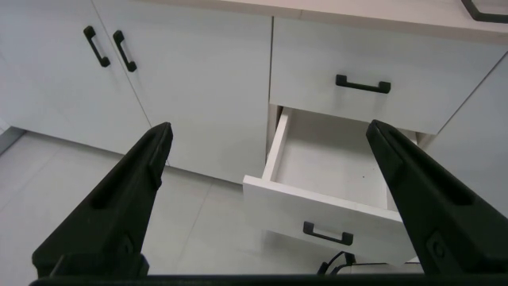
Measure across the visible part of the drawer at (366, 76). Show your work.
Real size ≈ 37.4 cm
Edge pixels: (272, 65), (472, 90)
Size in the image = √((472 − 272)² + (90 − 65)²) = 202 px
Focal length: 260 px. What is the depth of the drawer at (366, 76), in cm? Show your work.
Depth = focal length × real size ÷ size in the image = 260 × 37.4 ÷ 202 = 48.1 cm
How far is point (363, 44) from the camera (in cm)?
46.0
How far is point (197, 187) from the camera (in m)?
1.063
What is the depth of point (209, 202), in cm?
102.4
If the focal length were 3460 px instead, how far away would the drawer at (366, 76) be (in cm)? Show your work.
Depth = focal length × real size ÷ size in the image = 3460 × 37.4 ÷ 202 = 640.6 cm
